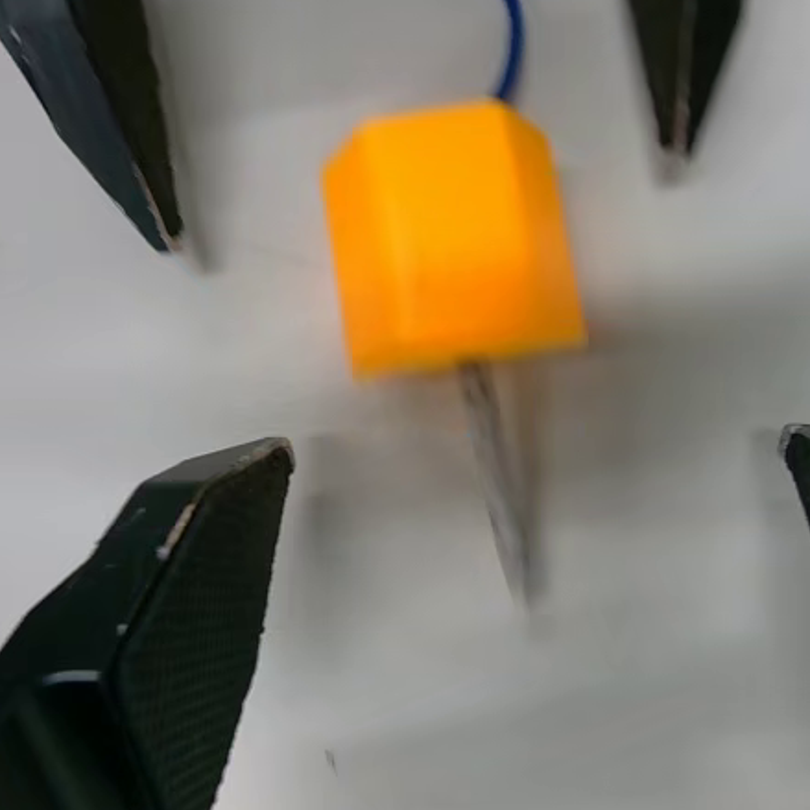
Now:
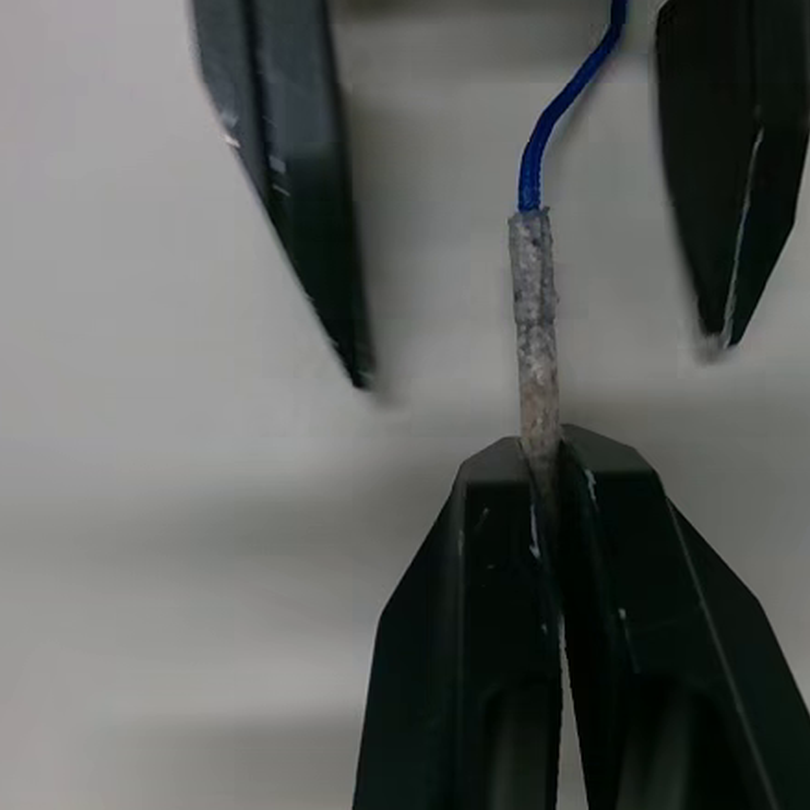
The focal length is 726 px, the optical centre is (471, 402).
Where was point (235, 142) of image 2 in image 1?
moved
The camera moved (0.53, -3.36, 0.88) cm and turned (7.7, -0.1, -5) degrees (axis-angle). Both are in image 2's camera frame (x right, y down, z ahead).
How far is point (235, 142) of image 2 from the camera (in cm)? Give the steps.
In image 1: it moved, so can't triangulate
Depth by eye ≈ 7.8 cm
